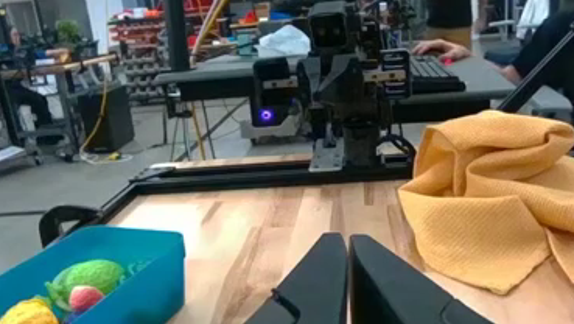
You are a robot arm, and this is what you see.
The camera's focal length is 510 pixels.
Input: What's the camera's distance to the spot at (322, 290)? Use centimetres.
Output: That's 7.6 centimetres.
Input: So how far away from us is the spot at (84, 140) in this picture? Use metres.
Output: Depth: 4.216 metres.
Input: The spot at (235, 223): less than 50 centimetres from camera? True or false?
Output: False.
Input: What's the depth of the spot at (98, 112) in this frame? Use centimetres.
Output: It's about 421.4 centimetres away.
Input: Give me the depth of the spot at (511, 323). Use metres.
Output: Approximately 0.429 metres.
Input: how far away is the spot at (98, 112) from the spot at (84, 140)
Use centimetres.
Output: Best guess: 26.0 centimetres.
